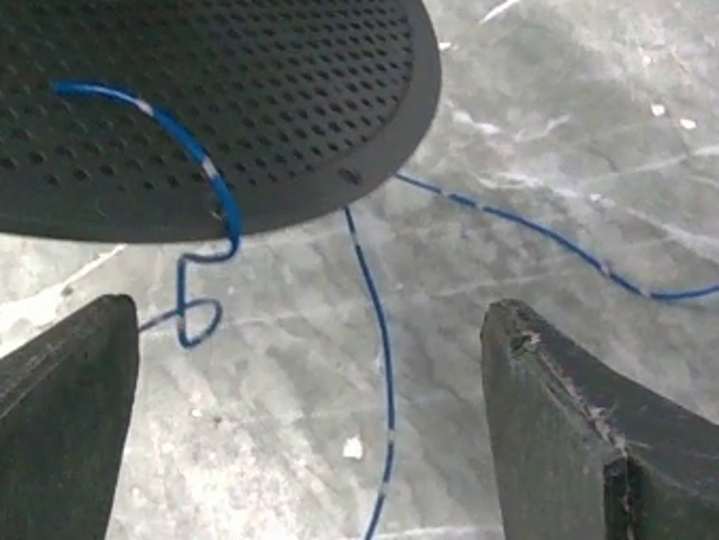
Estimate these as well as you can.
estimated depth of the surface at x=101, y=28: 0.153 meters
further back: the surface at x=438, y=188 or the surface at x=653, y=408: the surface at x=438, y=188
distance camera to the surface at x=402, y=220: 0.318 meters
